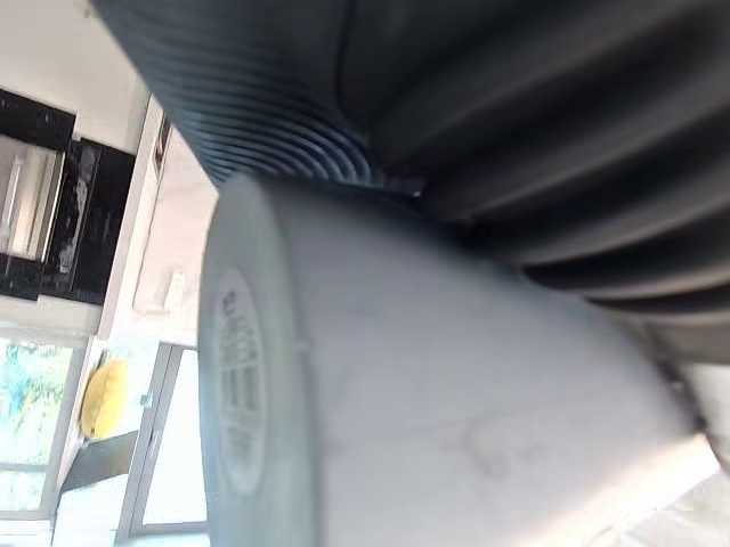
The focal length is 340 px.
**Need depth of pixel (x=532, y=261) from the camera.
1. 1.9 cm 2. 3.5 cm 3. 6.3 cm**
3

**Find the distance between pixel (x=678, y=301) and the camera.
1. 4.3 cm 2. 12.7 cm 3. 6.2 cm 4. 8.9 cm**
3

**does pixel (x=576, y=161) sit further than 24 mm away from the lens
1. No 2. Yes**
2

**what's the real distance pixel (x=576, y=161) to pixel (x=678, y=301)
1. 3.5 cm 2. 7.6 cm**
1

